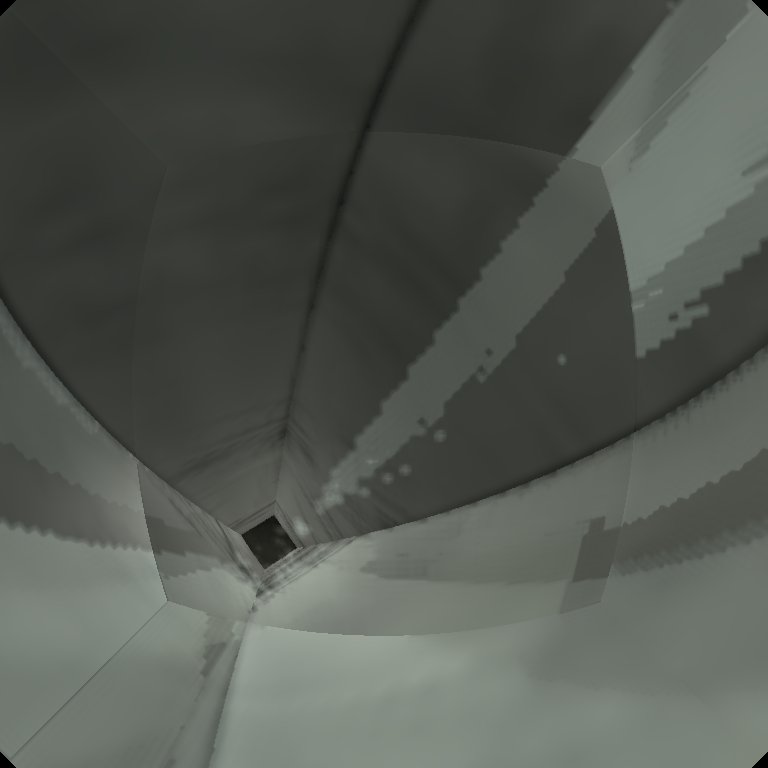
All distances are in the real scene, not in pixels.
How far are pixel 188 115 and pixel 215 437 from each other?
265 mm

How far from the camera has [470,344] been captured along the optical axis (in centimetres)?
12.5

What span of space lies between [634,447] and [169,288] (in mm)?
187

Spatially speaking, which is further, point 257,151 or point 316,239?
point 316,239

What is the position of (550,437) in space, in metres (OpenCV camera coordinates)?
(0.065, 0.021, 0.112)

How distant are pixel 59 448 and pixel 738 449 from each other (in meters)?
0.199

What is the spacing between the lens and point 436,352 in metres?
0.141

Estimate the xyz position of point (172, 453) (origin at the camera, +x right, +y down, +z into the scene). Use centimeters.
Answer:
(-18.5, 6.1, 23.3)

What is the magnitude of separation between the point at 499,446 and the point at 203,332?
0.162 m

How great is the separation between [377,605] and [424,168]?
0.569 feet

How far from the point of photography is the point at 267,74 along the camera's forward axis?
0.213 feet

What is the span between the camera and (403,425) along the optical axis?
186 mm

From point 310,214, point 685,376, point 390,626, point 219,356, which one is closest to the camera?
point 685,376

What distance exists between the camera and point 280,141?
93mm

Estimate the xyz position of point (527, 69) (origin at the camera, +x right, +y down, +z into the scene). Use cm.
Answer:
(4.3, -9.4, 5.6)

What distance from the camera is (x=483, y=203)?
9.3 cm

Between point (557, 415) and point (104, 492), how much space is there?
0.651 feet

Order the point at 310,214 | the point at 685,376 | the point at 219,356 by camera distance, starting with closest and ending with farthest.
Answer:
the point at 685,376 < the point at 310,214 < the point at 219,356

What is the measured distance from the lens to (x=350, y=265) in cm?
16.0

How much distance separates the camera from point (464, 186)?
0.095m

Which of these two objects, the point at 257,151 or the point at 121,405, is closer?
the point at 257,151

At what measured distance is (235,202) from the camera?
0.105 meters

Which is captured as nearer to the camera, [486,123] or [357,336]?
[486,123]
